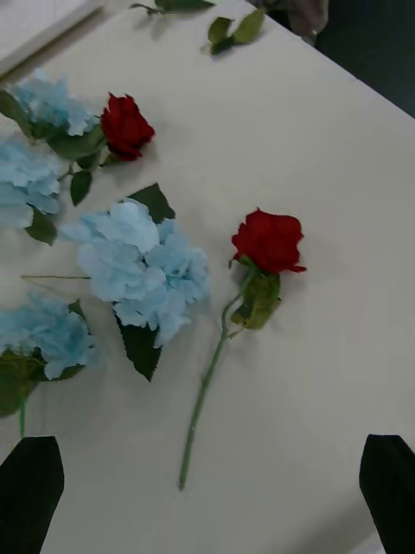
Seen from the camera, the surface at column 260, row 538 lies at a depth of 31.6 cm.
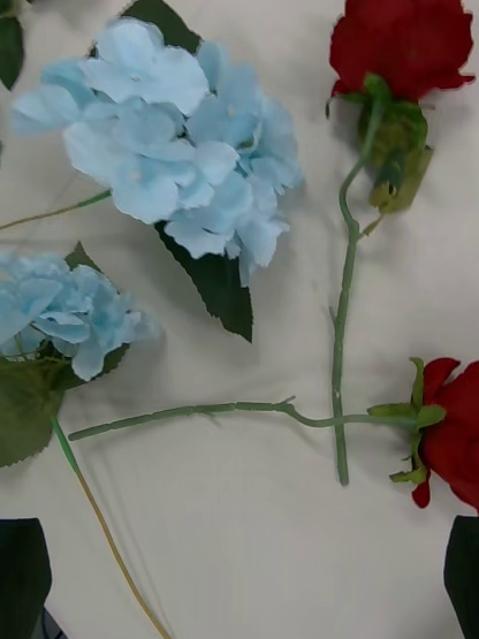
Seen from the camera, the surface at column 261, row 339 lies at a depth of 31.8 cm.
